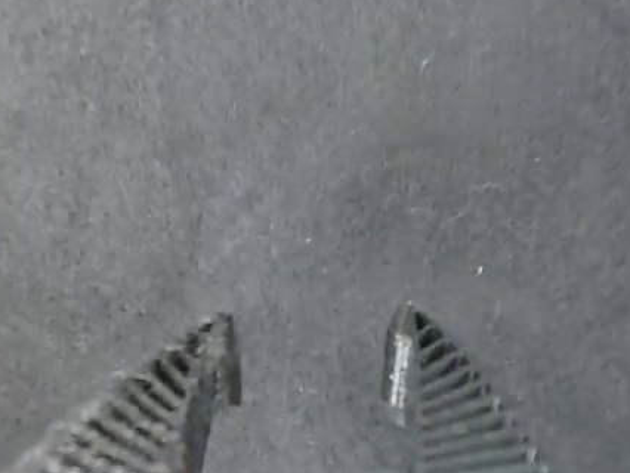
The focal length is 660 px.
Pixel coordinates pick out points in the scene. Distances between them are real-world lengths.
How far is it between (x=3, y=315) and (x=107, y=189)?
39 millimetres

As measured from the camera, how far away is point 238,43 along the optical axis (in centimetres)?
15.1

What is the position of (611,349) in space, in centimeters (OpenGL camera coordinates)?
(6.8, -2.6, -15.2)

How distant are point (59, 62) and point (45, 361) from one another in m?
0.07

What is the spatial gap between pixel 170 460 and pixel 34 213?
86 mm

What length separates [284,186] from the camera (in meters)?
0.15

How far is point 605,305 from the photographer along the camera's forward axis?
0.15 m

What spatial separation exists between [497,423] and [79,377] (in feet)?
0.34

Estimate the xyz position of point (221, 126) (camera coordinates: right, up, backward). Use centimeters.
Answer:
(-2.1, 2.5, -15.2)

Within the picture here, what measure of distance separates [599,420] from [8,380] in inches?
5.49

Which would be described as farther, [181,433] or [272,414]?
[272,414]

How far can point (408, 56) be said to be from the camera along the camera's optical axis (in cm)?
15.0

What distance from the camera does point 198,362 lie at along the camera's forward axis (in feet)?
0.37

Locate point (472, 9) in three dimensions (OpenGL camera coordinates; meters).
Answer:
(0.035, 0.050, -0.149)

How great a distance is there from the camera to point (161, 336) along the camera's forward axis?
6.17 inches

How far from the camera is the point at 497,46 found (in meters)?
0.15

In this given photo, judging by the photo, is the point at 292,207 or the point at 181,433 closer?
the point at 181,433

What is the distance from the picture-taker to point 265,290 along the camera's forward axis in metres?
0.15

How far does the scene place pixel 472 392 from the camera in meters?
0.10

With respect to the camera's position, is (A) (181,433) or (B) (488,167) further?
(B) (488,167)

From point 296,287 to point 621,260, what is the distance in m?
0.07
